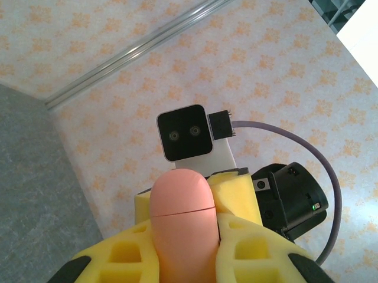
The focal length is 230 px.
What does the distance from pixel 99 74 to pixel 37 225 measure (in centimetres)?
51.5

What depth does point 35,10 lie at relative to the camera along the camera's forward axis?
0.524 m

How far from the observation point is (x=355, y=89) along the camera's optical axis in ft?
2.287

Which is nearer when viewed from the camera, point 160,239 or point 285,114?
point 160,239

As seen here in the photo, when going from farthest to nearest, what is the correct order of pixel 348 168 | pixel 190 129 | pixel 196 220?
pixel 348 168 → pixel 190 129 → pixel 196 220

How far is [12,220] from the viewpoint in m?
0.457

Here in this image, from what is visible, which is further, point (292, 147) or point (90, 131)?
point (90, 131)

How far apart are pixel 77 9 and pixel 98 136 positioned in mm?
388

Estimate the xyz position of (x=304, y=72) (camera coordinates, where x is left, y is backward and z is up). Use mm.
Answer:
(-373, -726, 220)

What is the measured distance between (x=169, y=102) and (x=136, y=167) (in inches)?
9.56

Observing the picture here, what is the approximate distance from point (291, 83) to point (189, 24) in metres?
0.395

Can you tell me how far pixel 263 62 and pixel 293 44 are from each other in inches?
4.42

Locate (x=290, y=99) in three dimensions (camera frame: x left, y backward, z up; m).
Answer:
(-0.325, -0.722, 0.136)

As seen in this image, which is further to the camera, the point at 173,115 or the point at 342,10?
the point at 342,10

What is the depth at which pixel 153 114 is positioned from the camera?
2.558 feet

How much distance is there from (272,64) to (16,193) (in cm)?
78.1

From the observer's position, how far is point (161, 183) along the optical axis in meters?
0.073

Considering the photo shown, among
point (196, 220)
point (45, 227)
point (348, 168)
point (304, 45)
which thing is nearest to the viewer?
point (196, 220)

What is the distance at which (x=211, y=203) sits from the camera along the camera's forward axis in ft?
0.240

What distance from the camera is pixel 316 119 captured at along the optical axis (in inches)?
27.66

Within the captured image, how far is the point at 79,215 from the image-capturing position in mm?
653

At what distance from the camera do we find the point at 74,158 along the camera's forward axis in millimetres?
796

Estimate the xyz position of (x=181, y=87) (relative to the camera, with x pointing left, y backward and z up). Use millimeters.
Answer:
(17, -778, 183)
